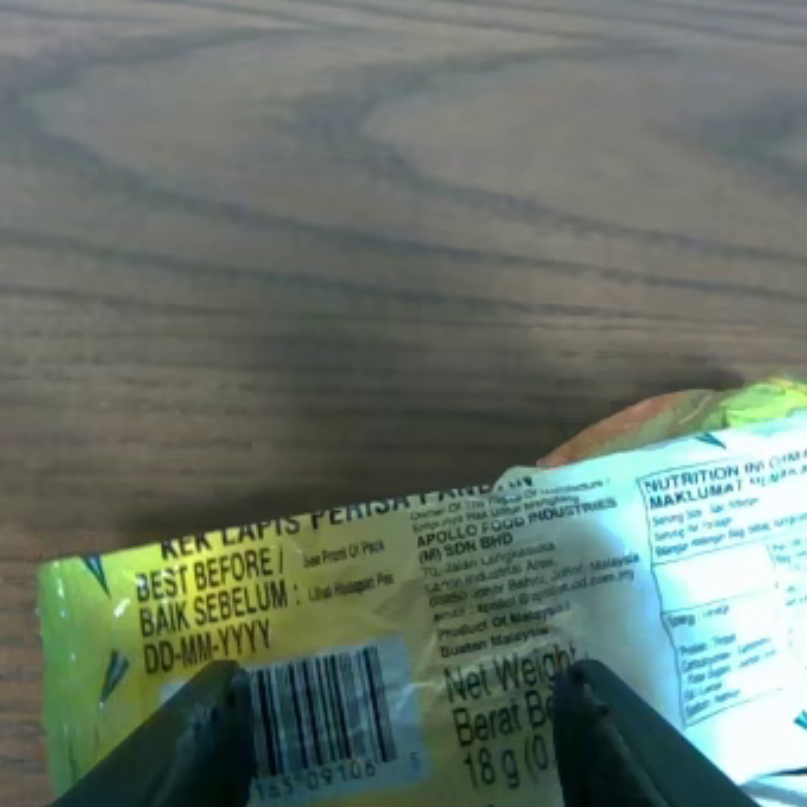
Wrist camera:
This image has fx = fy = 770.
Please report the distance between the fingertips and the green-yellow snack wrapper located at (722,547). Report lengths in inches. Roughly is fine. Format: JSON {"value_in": 2}
